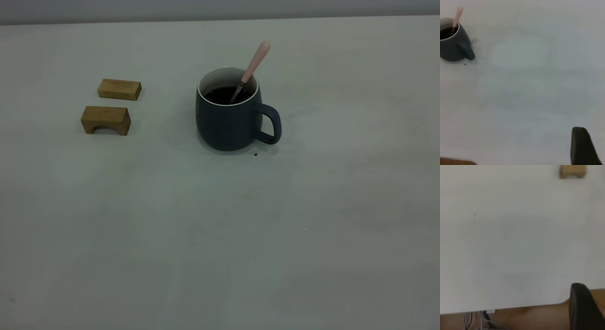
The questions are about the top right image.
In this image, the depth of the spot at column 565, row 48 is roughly 59.5 centimetres.
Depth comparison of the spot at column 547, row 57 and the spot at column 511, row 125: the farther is the spot at column 547, row 57.
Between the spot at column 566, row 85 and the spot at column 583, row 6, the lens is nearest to the spot at column 566, row 85.
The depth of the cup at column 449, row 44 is 55.2 centimetres.
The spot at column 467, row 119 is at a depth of 51.2 centimetres.
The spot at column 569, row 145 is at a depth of 46.5 centimetres.
